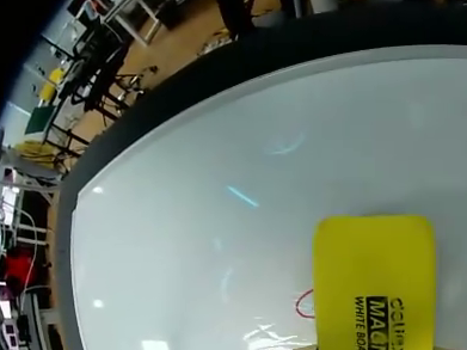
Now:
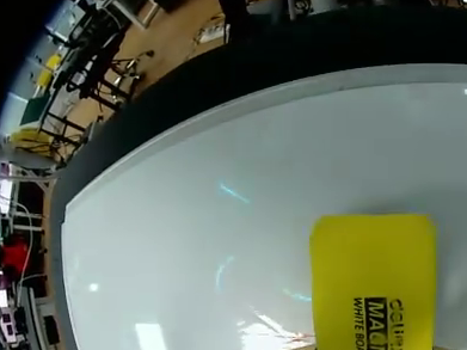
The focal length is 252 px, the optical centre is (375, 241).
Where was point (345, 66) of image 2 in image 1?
[353, 49]
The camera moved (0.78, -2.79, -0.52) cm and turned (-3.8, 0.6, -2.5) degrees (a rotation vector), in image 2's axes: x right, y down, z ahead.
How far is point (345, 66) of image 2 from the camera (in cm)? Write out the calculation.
Match in image 1: (353, 49)
Lens distortion: too large to triangulate
Depth by eye ~ 12.5 cm
